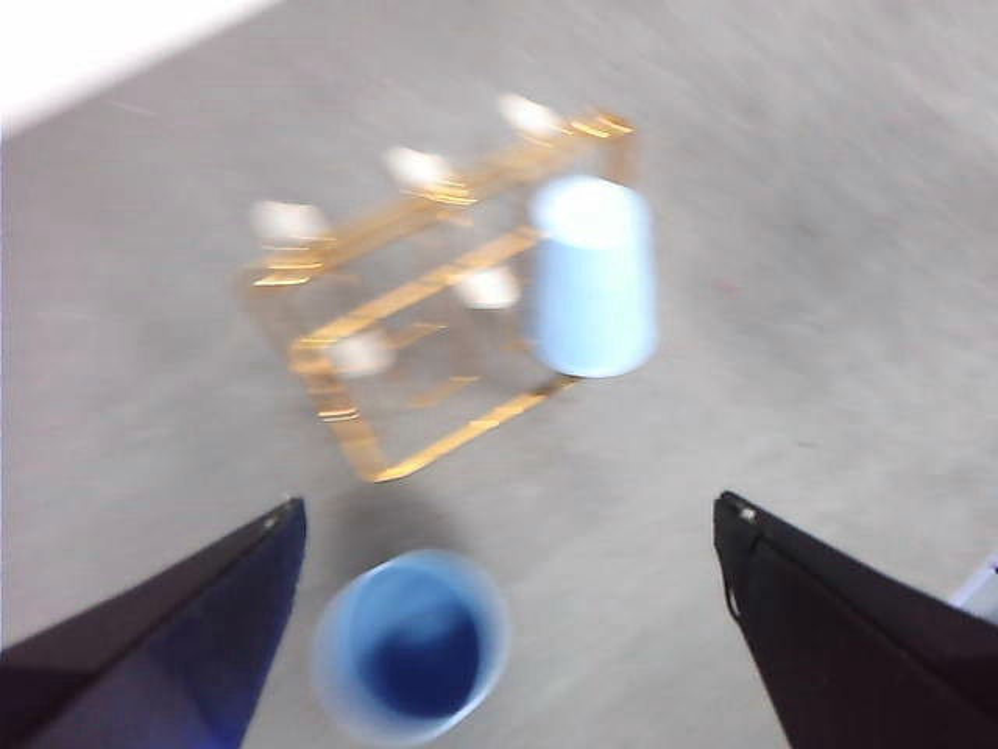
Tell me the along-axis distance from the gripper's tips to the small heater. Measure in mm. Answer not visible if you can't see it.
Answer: not visible
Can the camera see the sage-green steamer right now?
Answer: Nope
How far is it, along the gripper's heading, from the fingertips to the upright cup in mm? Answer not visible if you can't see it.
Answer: 209
